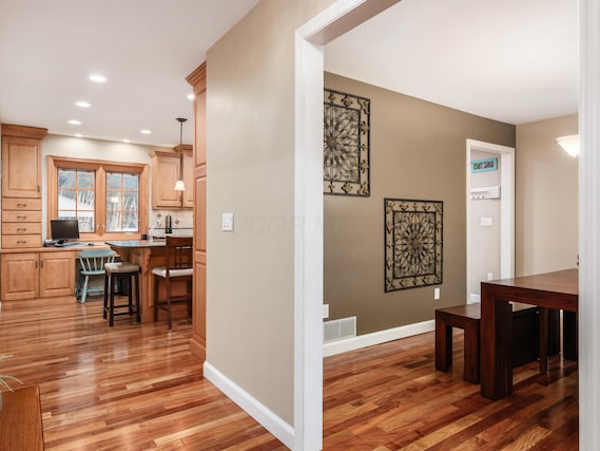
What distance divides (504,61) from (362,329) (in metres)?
2.62

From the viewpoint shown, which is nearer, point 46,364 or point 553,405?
point 553,405

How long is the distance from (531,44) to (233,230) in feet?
8.55

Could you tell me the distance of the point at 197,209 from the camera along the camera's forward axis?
3390 millimetres

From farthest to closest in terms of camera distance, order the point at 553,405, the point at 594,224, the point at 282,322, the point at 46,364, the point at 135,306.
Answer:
the point at 135,306 > the point at 46,364 > the point at 553,405 > the point at 282,322 > the point at 594,224

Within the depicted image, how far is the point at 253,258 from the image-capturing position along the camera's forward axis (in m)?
2.45

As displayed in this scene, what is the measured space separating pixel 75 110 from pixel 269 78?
366cm

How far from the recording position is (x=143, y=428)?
2.23m

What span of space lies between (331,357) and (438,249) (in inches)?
69.2

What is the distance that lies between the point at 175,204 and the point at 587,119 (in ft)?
22.4

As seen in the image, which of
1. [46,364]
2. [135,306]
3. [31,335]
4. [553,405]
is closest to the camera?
[553,405]

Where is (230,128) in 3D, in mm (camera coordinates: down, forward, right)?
(-672, 2729, -482)

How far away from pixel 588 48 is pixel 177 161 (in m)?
6.79

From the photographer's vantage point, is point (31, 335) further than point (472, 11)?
Yes

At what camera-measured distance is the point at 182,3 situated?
7.94 feet

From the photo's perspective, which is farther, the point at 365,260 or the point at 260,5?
the point at 365,260

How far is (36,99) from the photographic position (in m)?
4.42

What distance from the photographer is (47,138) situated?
6160 mm

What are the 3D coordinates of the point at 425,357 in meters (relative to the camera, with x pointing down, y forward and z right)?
(1.15, 3.47, 1.10)

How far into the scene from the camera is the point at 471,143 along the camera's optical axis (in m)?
4.74

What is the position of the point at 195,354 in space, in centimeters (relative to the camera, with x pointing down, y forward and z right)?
(112, 344, -91)

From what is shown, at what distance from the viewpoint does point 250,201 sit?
2.48 metres

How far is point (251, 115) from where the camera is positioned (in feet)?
8.11
